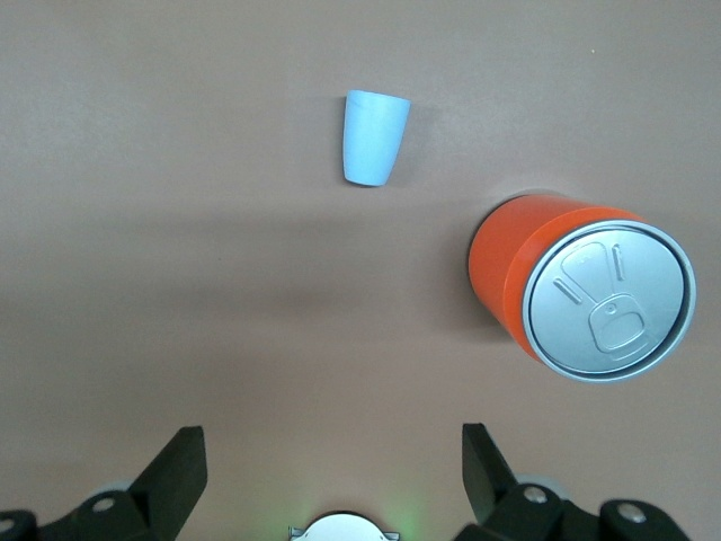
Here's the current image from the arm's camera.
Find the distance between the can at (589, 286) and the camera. Roughly 41.6 cm from the viewpoint.
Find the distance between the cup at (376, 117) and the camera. Roughly 50.5 cm from the viewpoint.
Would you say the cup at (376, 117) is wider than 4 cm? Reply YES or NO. YES
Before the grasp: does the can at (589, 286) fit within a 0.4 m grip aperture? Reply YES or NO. YES
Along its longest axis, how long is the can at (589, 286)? About 25.2 cm.
